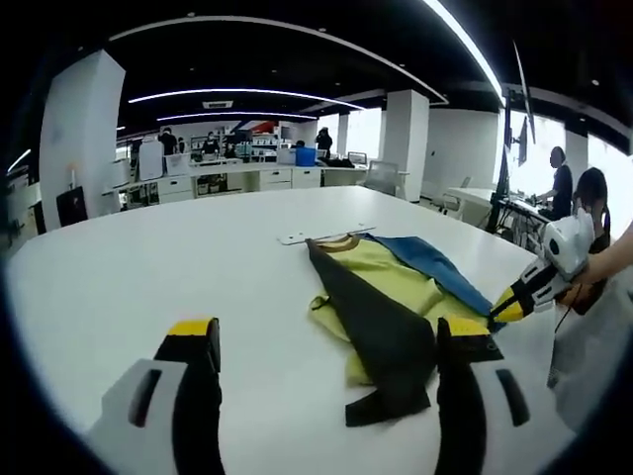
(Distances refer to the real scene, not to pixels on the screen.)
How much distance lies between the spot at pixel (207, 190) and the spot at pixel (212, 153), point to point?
1.18 m

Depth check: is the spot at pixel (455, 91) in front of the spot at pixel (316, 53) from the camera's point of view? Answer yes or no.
no

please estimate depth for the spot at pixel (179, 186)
1.67 m

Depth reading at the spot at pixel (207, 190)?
3.89 m

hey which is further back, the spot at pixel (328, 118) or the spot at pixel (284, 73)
the spot at pixel (328, 118)

